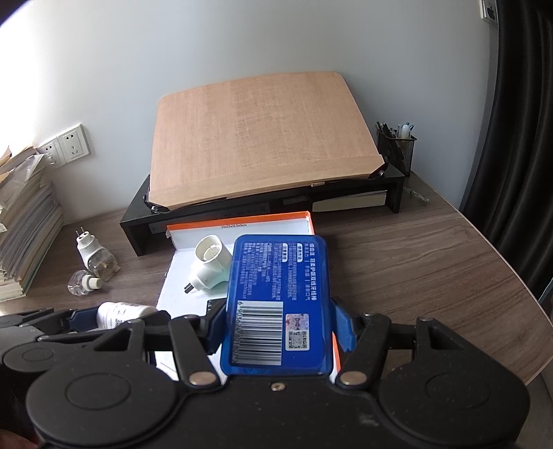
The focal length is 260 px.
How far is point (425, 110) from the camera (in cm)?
53.4
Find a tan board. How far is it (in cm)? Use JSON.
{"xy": [258, 134], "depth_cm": 41.3}
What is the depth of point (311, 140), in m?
0.410
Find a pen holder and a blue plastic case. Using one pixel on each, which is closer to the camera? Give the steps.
Pen holder: at (389, 147), depth ≈ 52.9 cm
Blue plastic case: at (279, 292), depth ≈ 12.8 cm
Compare the depths: 12.8 < 52.9
Answer: blue plastic case
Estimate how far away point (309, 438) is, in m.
0.039
